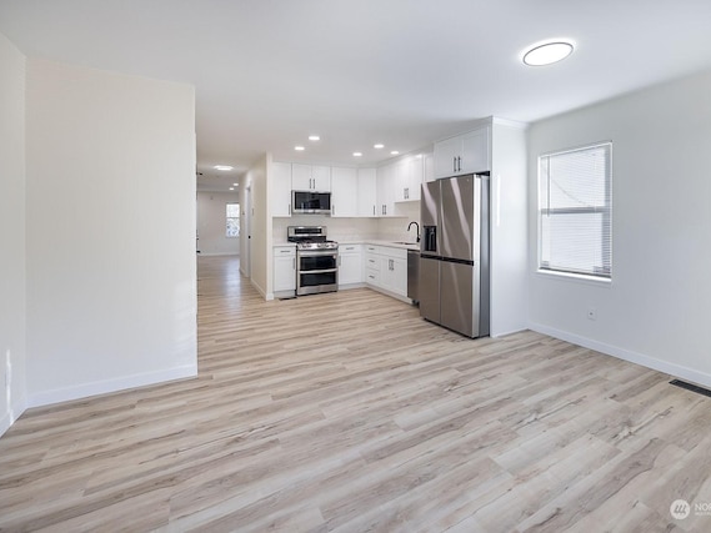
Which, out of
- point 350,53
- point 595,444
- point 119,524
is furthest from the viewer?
point 350,53

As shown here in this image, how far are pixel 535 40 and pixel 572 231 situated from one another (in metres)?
2.22

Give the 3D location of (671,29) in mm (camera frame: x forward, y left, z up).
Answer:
(1980, -1869, 1402)

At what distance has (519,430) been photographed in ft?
7.05

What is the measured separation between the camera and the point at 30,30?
2.15 m

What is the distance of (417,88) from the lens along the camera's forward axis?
2917 millimetres

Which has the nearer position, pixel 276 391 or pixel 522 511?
pixel 522 511

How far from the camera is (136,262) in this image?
2.80m

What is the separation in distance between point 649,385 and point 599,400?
60cm

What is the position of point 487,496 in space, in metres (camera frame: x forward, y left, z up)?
(1.63, -0.63, -1.10)

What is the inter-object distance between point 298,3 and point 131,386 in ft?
9.52

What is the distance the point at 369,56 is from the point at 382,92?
672 millimetres

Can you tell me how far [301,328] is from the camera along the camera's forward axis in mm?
4334

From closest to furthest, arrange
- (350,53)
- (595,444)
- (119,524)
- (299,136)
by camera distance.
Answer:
1. (119,524)
2. (595,444)
3. (350,53)
4. (299,136)

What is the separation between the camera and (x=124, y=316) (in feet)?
9.10

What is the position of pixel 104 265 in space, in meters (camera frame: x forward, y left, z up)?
(2.70, 1.89, 0.01)

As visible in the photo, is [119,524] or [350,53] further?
[350,53]

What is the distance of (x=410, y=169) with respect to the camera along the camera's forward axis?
227 inches

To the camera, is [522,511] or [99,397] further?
[99,397]

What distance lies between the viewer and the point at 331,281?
256 inches

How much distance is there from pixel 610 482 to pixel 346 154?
5253mm

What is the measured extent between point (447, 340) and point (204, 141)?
4188mm

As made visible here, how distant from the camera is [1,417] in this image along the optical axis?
2.21 meters
